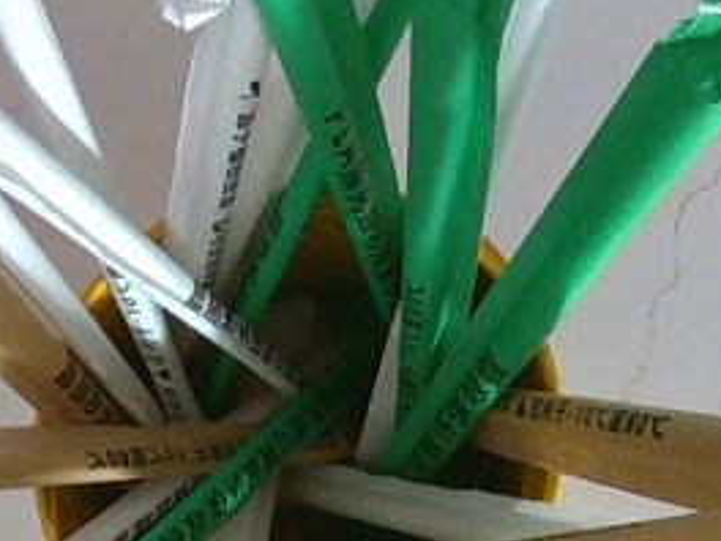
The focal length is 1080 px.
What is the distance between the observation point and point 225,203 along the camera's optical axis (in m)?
0.176

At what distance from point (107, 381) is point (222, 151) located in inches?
1.95

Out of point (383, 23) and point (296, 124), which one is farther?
point (296, 124)

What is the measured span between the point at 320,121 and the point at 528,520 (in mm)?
71

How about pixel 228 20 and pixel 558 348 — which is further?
pixel 558 348

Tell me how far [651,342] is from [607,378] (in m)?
0.015

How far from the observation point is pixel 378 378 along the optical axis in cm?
22.0

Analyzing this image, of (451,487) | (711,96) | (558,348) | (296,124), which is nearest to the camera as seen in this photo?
(711,96)

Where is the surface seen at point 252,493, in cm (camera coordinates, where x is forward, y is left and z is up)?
(19.9, 2.0, -4.2)

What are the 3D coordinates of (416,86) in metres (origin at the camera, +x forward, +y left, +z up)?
(0.147, -0.007, 0.024)

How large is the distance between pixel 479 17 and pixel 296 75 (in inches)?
0.93

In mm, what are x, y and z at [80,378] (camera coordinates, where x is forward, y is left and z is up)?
(181, 48, -19)

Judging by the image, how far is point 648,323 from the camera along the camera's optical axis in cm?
31.2

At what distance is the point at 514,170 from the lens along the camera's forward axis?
1.049 feet

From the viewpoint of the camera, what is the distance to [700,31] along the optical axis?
0.134m

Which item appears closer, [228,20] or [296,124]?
[228,20]

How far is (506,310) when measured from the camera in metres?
0.178

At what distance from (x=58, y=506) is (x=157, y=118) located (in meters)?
0.160

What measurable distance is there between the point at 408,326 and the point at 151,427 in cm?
5.1

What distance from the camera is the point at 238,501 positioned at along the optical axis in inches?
7.56

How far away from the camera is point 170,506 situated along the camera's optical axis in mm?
181

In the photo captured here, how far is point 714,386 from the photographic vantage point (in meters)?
0.309

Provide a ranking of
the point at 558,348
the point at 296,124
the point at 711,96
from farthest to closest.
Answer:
the point at 558,348
the point at 296,124
the point at 711,96
